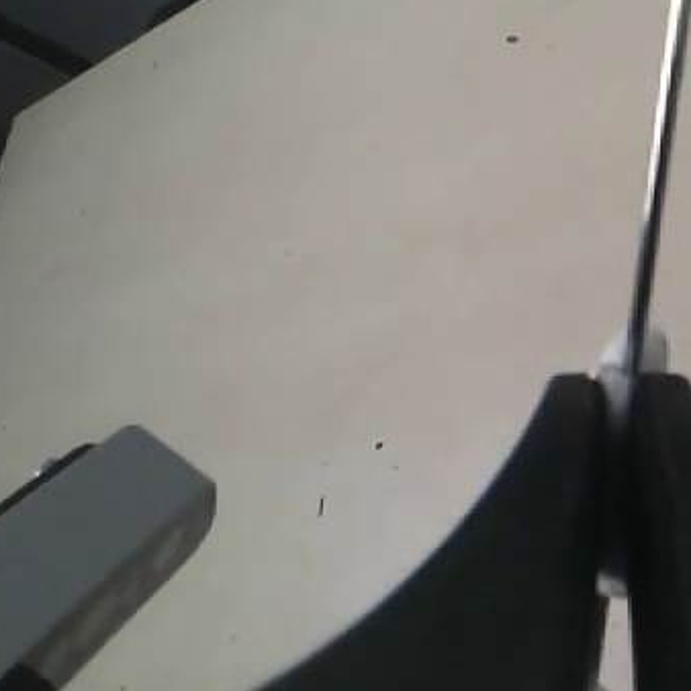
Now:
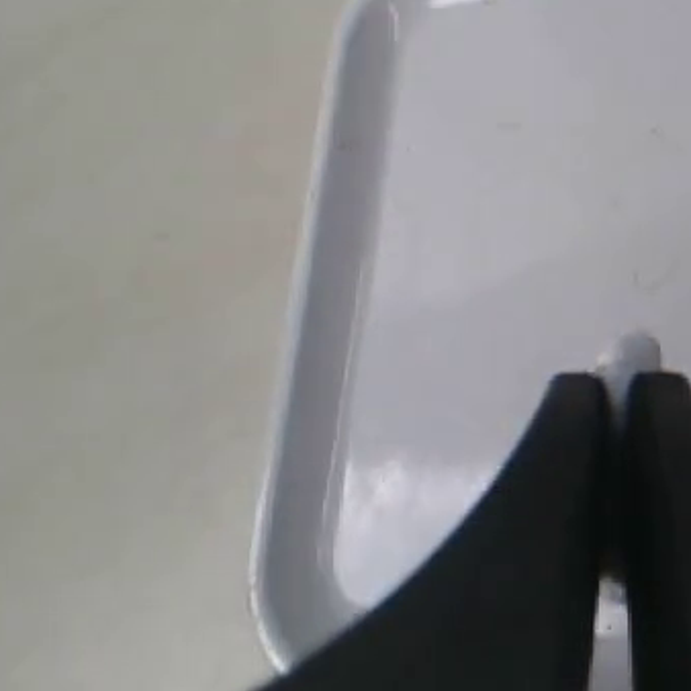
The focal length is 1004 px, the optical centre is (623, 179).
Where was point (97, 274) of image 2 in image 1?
[643, 145]
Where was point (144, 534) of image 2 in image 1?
[679, 328]
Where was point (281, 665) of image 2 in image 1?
out of view
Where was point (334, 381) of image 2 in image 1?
out of view
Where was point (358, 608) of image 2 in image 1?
out of view
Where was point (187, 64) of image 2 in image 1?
out of view
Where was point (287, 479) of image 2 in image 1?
out of view
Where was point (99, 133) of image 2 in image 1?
[647, 44]
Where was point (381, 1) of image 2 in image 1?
out of view
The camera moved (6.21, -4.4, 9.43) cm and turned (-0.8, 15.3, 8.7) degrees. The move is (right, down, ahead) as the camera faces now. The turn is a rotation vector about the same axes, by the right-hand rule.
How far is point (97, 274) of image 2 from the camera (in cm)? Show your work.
In image 1: (643, 145)
Lens distortion: small
With the camera's turn undone = (643, 145) rotated by (0.8, -15.3, -8.7) degrees = (364, 148)
Parallax in x = 364 - 97 = 267 px
Pixels from centre = 364 - 623 = -259 px
Depth = (focal length * move right - pixels from centre * move ahead) / parallax = (1004 * 6.21 - (-259) * 9.43) / 267 = (6234.84 - (-2442.37)) / 267 = 8677.21 / 267 = 32.5 cm
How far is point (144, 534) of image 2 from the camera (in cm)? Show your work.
In image 1: (679, 328)
Lens distortion: small
With the camera's turn undone = (679, 328) rotated by (0.8, -15.3, -8.7) degrees = (430, 327)
Parallax in x = 430 - 144 = 286 px
Pixels from centre = 430 - 623 = -193 px
Depth = (focal length * move right - pixels from centre * move ahead) / parallax = (1004 * 6.21 - (-193) * 9.43) / 286 = (6234.84 - (-1819.99)) / 286 = 8054.83 / 286 = 28.2 cm
